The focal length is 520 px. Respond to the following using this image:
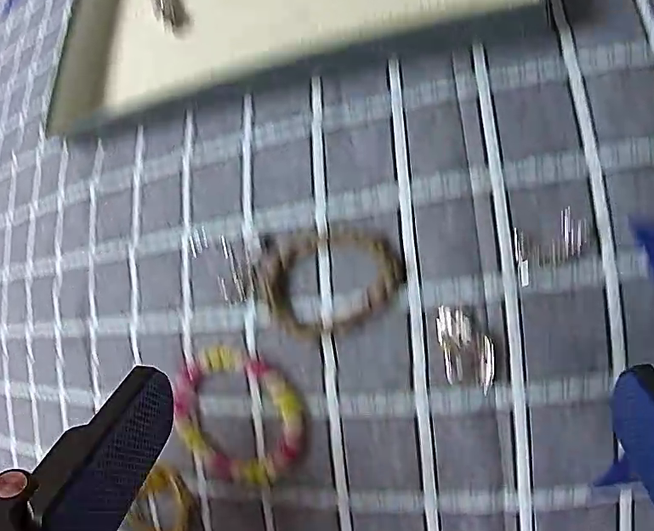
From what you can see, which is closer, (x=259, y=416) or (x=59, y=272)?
(x=259, y=416)

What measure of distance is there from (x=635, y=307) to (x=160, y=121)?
25.4 cm

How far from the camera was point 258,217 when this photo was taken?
24.5 centimetres

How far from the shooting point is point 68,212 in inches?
12.42

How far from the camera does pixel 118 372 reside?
0.28m

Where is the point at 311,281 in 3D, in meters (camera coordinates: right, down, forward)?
(-0.007, 0.007, 0.229)

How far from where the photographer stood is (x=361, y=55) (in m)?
0.21

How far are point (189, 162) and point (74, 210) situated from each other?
0.10 meters

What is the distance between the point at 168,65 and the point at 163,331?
0.501 ft

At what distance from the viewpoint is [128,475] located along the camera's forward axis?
0.308ft

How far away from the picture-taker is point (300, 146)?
0.24 metres

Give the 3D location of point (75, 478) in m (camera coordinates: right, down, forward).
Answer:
(-0.044, 0.037, 0.077)

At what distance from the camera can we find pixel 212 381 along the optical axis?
0.812 ft

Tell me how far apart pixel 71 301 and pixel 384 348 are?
20.8 cm

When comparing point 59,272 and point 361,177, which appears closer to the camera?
point 361,177

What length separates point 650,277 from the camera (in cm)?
16.7

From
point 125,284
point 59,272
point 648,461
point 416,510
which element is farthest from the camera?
point 59,272

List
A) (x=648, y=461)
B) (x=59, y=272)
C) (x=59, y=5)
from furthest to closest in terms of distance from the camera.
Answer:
(x=59, y=5), (x=59, y=272), (x=648, y=461)

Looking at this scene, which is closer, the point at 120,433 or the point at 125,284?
the point at 120,433

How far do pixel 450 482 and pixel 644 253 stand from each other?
117mm

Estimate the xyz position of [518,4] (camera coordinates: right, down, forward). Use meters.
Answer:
(0.069, -0.097, 0.168)

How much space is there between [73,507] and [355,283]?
0.16m

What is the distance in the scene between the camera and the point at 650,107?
0.564 ft
